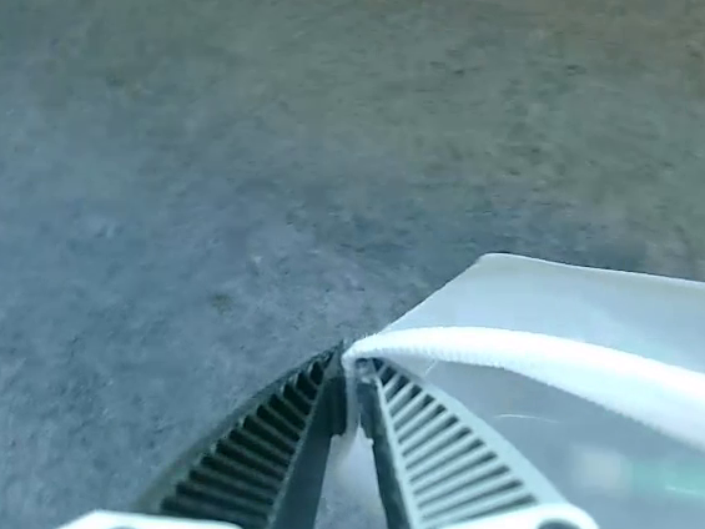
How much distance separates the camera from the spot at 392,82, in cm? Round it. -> ~33 cm
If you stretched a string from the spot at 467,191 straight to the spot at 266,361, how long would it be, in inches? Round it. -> ~6 in
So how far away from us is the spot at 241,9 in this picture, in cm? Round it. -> ~35 cm
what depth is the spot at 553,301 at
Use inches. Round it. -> ~11 in
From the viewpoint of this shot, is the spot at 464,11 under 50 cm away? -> yes
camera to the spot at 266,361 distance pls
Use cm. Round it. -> ~28 cm
